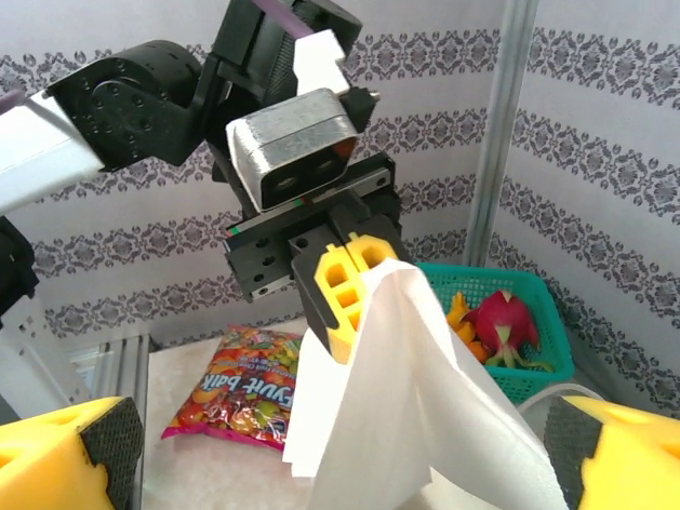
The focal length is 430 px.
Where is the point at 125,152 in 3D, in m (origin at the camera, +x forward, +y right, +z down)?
(0.260, -0.131, -0.063)

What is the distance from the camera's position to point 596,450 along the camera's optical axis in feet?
0.250

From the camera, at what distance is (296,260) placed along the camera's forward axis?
0.651 feet

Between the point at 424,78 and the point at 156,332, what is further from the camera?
the point at 156,332

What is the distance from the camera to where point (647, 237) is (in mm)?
601

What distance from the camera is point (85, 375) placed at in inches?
29.41

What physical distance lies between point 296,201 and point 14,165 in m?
0.199

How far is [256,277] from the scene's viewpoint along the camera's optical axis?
0.746ft

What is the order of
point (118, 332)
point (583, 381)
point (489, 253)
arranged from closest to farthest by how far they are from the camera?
point (583, 381), point (118, 332), point (489, 253)

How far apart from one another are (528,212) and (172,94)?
2.433 ft

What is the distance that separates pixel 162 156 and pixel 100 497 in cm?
21.5

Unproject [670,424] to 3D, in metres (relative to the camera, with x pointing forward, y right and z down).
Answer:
(0.075, 0.059, 0.030)

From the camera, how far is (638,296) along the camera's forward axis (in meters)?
0.630

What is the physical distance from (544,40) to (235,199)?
0.590 m

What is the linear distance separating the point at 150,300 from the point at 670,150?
858mm

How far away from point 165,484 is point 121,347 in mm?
315

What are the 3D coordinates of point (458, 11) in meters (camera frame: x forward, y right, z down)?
(0.701, 0.197, -0.404)

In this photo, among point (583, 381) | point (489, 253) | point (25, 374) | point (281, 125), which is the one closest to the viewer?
point (281, 125)

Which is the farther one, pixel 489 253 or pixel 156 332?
pixel 489 253

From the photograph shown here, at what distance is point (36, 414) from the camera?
16.85 inches

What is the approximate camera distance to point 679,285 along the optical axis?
57.0 centimetres

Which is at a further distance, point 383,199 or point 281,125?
point 383,199

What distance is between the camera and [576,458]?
0.270 feet
